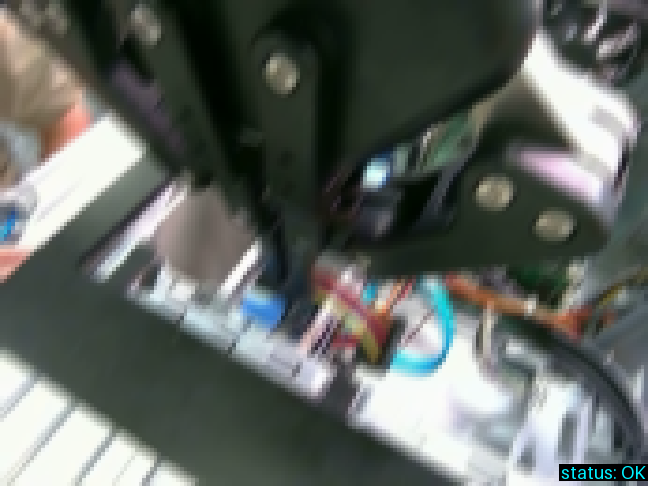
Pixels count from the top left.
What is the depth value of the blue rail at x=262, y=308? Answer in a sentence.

I'd estimate 15.2 cm.

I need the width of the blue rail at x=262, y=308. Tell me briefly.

Looks like 1.1 cm.

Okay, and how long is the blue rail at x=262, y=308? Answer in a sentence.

My estimate is 1.7 cm.

